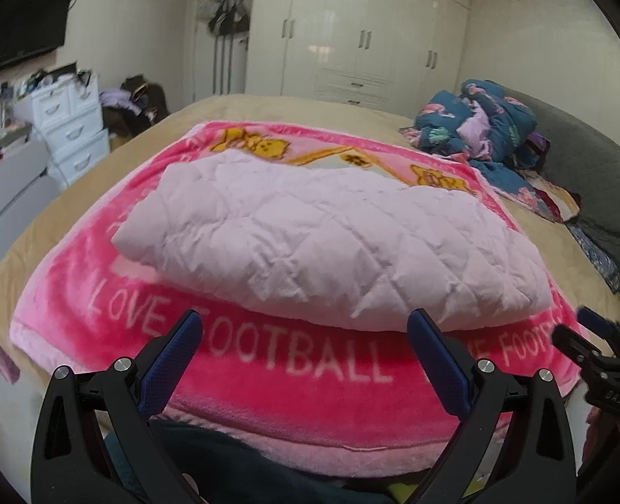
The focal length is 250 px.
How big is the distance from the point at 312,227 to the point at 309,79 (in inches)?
105.80

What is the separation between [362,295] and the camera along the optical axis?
0.23 meters

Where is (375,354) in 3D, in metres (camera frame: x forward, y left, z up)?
(0.258, -0.074, -0.114)

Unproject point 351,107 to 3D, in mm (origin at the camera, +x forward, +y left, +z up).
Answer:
(1544, -299, 1010)

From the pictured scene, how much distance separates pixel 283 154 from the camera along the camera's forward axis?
25.45 inches

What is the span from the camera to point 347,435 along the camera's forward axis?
0.19 meters

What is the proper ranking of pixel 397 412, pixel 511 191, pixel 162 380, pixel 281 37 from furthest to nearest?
pixel 281 37 > pixel 511 191 > pixel 397 412 > pixel 162 380

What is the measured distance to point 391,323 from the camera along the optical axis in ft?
0.79

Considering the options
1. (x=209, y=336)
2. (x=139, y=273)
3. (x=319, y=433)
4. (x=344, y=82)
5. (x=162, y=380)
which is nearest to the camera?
(x=162, y=380)

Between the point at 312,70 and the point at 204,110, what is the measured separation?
173.1cm

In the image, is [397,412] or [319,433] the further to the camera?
[397,412]

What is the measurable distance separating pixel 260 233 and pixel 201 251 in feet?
0.19

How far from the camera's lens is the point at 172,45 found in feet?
6.30

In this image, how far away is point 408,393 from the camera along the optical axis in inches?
8.82

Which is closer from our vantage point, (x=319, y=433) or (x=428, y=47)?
(x=319, y=433)

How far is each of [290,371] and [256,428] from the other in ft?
0.23

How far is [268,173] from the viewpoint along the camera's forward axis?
0.34 metres

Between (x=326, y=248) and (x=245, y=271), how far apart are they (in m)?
0.07

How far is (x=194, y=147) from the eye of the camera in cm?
58.9

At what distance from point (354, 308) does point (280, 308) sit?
0.07m

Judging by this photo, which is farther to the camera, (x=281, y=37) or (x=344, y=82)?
(x=344, y=82)

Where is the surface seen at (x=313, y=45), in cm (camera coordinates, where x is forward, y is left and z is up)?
(195.6, -5.1, 212.8)

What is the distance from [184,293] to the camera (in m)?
0.27
